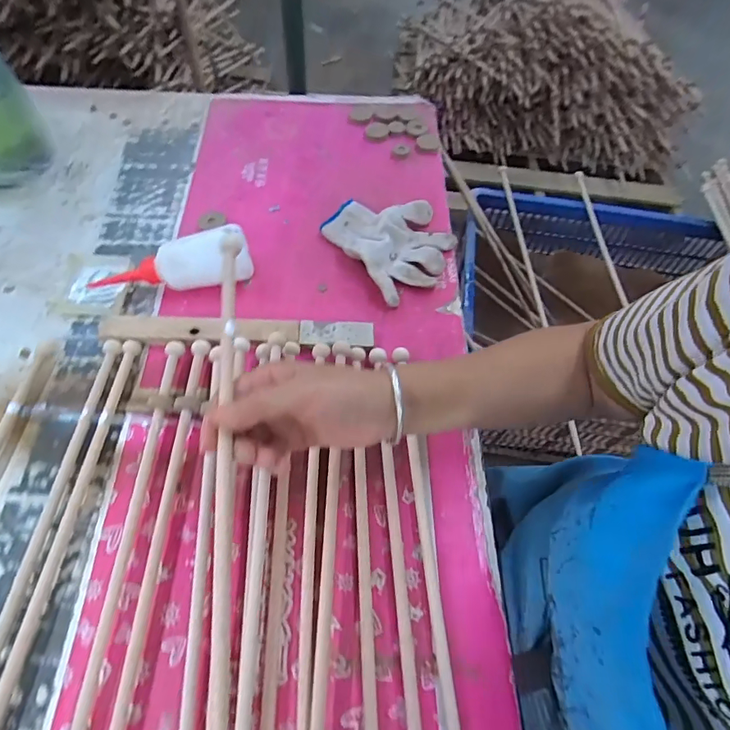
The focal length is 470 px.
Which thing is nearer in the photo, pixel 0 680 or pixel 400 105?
pixel 0 680

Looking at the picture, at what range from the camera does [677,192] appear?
1563 millimetres

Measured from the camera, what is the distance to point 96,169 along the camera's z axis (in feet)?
2.118

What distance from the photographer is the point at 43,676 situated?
14.27 inches

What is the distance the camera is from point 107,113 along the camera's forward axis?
70.6 cm

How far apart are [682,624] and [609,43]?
1.598 m

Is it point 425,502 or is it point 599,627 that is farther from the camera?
point 425,502

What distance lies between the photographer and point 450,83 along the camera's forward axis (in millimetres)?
1406

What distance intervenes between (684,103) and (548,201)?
79.9cm

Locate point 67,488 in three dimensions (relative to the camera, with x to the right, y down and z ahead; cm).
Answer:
(-27.5, 11.4, 43.3)

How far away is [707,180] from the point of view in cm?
102.5

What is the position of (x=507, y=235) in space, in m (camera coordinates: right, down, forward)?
(0.325, -0.295, 1.067)

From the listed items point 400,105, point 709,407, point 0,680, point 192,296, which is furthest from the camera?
point 400,105

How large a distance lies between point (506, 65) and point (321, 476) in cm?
136.9

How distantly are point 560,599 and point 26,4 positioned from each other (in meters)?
1.418

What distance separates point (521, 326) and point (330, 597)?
928 mm

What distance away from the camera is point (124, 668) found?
1.196 feet

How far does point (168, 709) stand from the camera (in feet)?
1.166

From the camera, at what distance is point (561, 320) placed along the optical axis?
1.188m

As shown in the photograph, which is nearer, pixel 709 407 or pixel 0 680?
pixel 709 407

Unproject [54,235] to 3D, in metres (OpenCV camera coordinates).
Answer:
(-0.389, -0.162, 0.585)

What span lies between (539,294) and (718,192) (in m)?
0.407

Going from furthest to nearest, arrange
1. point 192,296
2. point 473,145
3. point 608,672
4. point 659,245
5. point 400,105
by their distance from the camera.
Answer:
point 473,145 → point 659,245 → point 400,105 → point 192,296 → point 608,672
